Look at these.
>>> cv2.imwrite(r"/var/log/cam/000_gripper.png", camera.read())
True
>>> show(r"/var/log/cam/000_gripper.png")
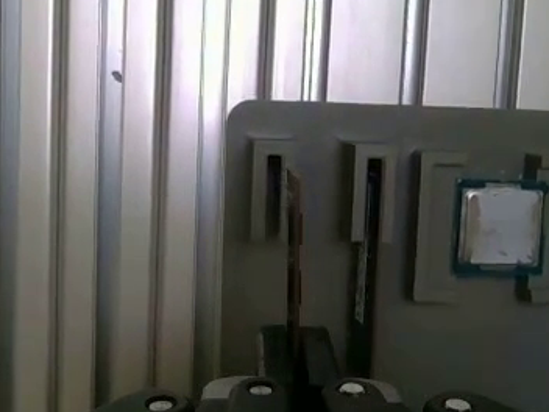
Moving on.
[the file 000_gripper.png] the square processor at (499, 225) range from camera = 0.237 metres.
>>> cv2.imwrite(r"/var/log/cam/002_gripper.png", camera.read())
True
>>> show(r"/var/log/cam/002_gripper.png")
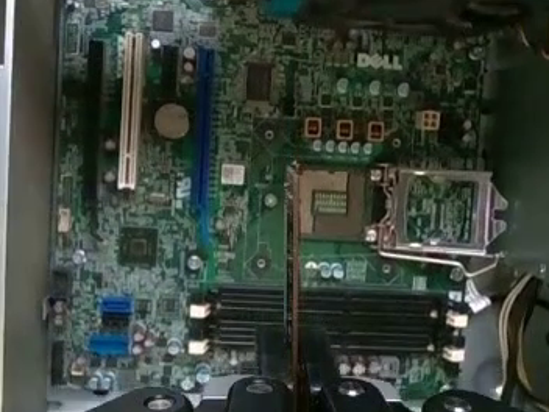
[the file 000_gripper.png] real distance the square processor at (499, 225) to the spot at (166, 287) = 0.131 metres.
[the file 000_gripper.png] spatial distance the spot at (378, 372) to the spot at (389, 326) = 0.018 metres.
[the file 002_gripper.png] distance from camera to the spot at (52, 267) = 0.345 metres.
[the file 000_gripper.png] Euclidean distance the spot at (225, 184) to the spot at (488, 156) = 0.103 metres.
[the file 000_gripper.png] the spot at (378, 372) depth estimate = 0.248 metres.
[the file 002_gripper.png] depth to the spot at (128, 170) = 0.339 metres.
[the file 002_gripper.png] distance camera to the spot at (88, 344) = 0.356 metres.
